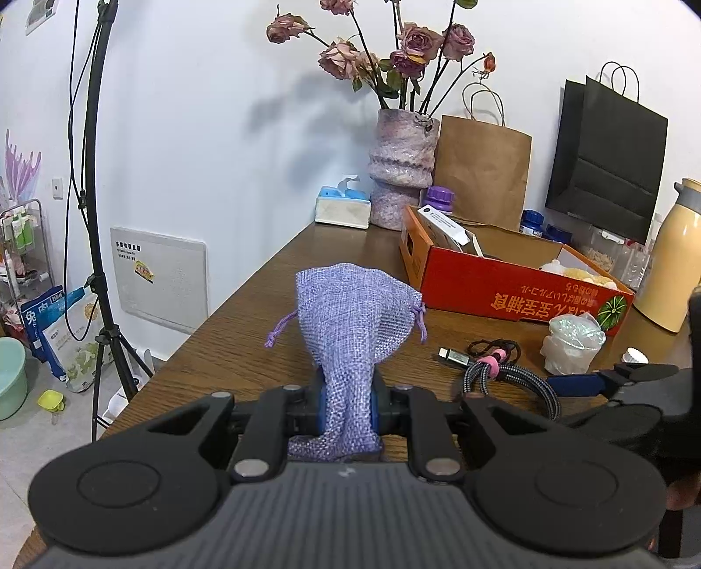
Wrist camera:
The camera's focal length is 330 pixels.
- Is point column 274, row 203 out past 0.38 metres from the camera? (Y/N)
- Y
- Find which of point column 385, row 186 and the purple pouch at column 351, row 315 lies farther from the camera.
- point column 385, row 186
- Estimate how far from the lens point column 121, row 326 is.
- 1.064 metres
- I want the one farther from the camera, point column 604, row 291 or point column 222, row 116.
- point column 222, row 116
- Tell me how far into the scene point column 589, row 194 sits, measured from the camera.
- 0.522 metres
